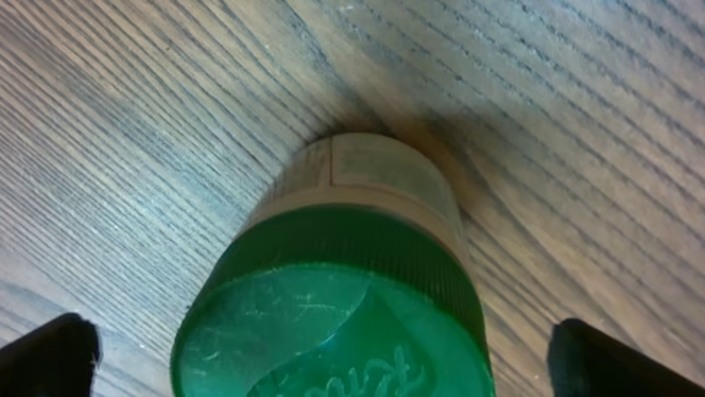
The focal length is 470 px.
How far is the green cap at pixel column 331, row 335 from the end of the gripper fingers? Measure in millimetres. 13 mm
